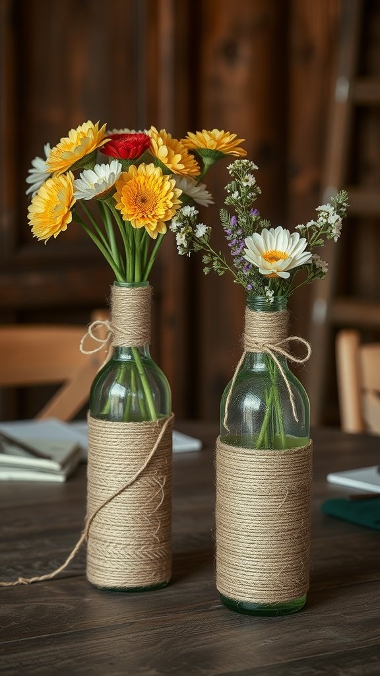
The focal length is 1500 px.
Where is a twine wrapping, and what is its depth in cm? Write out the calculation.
Position in the image: (132, 509)
Opposite edges: (128, 587), (130, 422)
Span in the image = √((130 - 128)² + (587 - 422)²) = 165 px
True span ≈ 16.2 cm
Distance = focal length × true span / span in the image = 1500 × 16.2 / 165 = 147.3 cm
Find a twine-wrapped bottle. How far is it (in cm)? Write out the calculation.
Position in the image: (264, 472)
Opposite edges: (262, 612), (264, 299)
Span in the image = √((264 - 262)² + (612 - 299)²) = 313 px
True span ≈ 29.4 cm
Distance = focal length × true span / span in the image = 1500 × 29.4 / 313 = 140.9 cm
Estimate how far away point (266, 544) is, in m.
1.40
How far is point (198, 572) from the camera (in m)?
1.56
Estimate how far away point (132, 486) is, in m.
1.47
